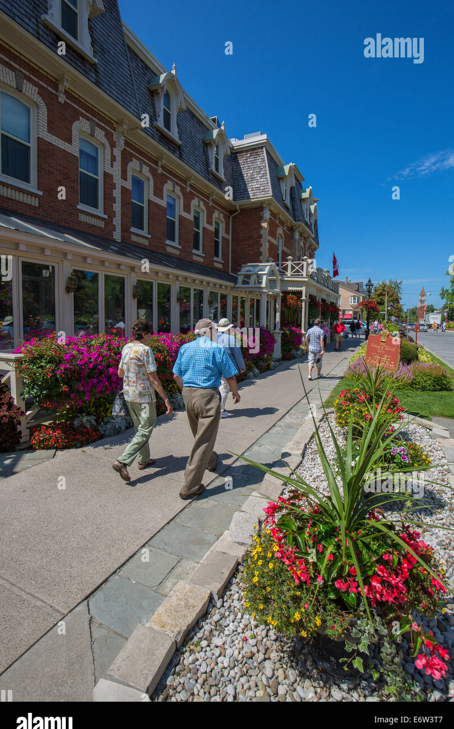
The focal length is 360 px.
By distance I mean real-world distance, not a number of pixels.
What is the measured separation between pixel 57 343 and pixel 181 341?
3219 millimetres

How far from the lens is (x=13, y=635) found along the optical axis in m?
2.29

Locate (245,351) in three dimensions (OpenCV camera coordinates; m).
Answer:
(0.64, -0.43, 12.12)

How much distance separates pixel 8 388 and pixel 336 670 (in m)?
5.45

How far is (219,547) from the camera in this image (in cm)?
305

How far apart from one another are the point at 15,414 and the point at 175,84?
12.3m

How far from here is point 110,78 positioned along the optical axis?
9458 millimetres

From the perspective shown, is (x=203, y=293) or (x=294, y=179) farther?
(x=294, y=179)

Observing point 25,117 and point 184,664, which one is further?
point 25,117

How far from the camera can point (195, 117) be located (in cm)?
1422

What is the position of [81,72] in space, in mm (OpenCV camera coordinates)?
(-3417, -6873, 8437)

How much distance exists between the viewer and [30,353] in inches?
201

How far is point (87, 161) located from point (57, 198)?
1770mm

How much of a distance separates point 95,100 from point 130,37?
3.64m

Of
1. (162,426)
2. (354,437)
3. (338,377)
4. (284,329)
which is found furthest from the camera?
(284,329)

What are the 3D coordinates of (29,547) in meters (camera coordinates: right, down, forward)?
(-1.71, 1.58, 3.12)

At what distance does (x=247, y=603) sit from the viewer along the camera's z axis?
225 cm

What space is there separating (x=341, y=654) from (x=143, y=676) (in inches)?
44.0

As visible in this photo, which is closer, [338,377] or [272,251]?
[338,377]

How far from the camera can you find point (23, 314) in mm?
7107

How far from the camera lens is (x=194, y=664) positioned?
2.16 metres

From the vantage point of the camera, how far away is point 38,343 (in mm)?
5305

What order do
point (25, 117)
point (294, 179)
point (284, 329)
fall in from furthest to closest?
point (294, 179), point (284, 329), point (25, 117)
